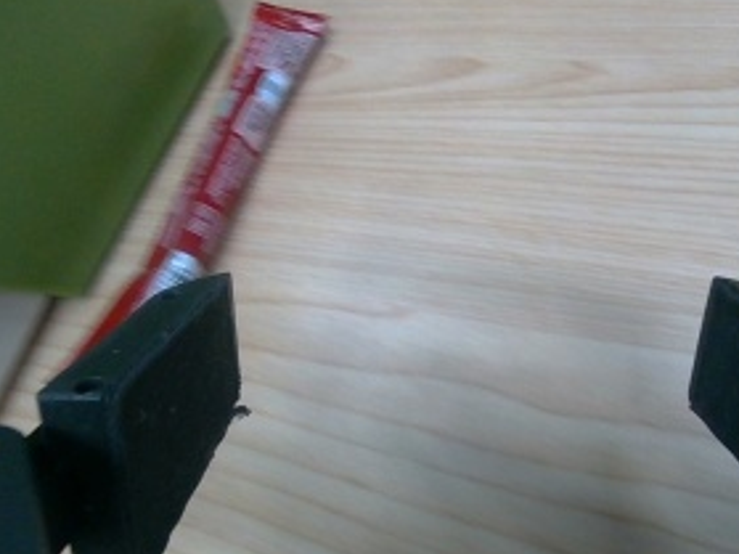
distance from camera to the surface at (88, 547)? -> 0.069 meters.
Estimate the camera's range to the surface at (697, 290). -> 0.134 meters.
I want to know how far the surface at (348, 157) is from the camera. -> 0.183 meters.
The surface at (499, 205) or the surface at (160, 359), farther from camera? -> The surface at (499, 205).
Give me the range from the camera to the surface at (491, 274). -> 0.149 meters.
